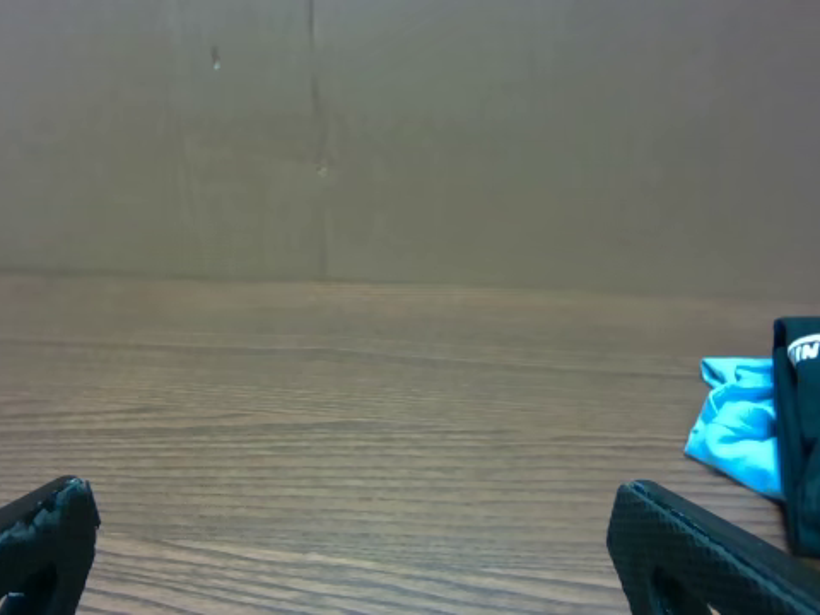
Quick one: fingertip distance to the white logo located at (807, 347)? roughly 38.9 centimetres
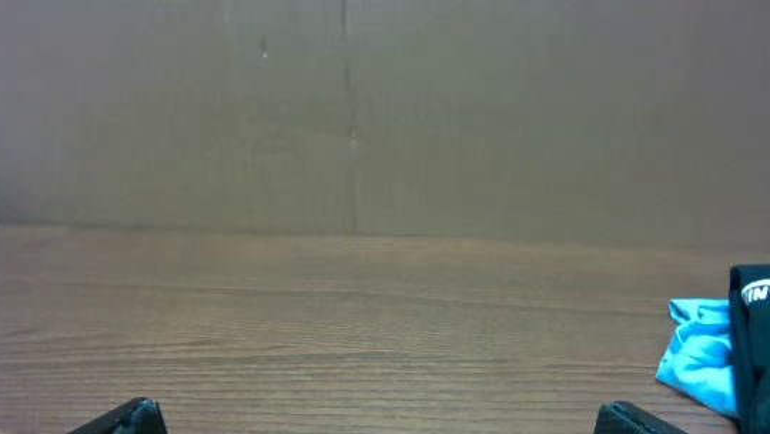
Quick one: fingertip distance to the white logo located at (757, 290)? roughly 38.9 centimetres
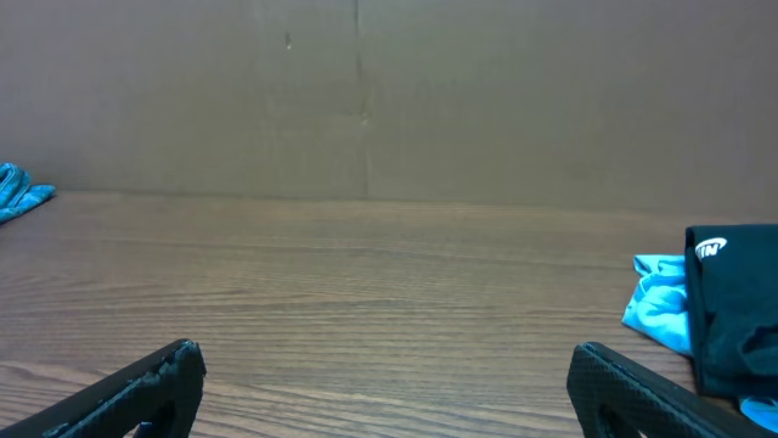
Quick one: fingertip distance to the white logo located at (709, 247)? roughly 38.9 centimetres
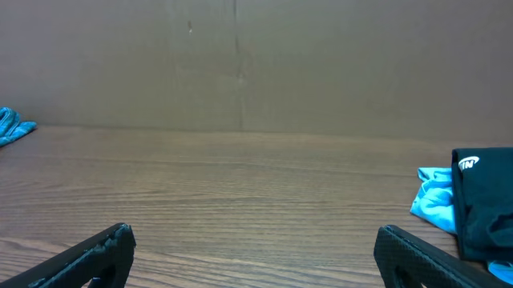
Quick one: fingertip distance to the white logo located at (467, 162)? roughly 38.9 centimetres
